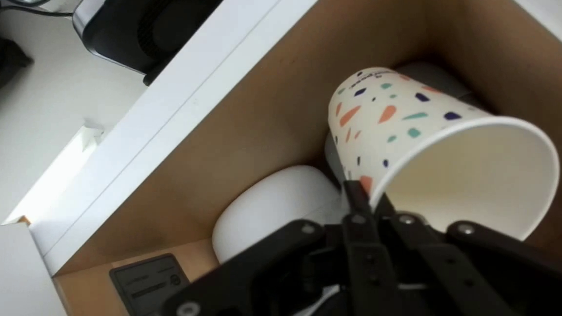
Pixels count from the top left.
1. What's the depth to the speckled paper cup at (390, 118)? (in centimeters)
The depth is 16.9 cm.
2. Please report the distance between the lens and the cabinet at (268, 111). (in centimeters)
Estimated at 29.8 cm.
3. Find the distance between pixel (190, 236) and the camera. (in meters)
0.425 m.
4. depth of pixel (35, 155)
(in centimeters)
87.3 cm or so.
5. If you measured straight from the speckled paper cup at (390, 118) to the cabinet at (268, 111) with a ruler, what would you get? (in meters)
About 0.144 m apart.
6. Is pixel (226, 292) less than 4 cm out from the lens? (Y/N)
N
